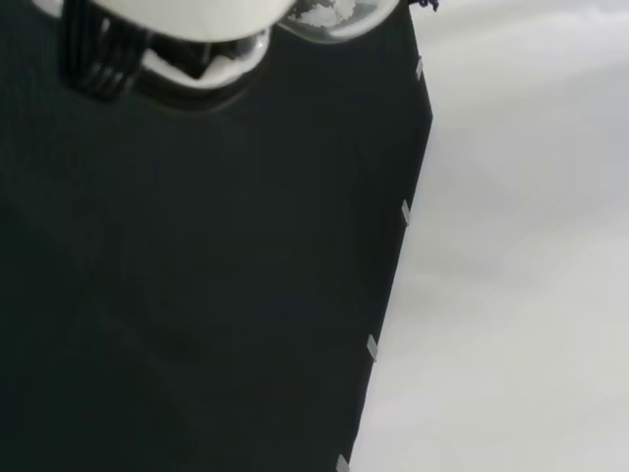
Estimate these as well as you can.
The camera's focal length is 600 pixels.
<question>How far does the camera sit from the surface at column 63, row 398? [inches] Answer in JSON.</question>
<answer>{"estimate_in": 13.9}</answer>
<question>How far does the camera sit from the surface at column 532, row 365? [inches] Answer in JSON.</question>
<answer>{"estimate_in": 29.8}</answer>
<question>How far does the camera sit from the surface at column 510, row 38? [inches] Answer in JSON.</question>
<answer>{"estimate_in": 47.1}</answer>
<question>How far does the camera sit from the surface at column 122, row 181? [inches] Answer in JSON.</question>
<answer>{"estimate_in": 15.7}</answer>
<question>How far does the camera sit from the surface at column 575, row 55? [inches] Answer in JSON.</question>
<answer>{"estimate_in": 43.3}</answer>
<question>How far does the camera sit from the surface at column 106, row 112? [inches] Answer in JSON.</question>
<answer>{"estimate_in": 15.2}</answer>
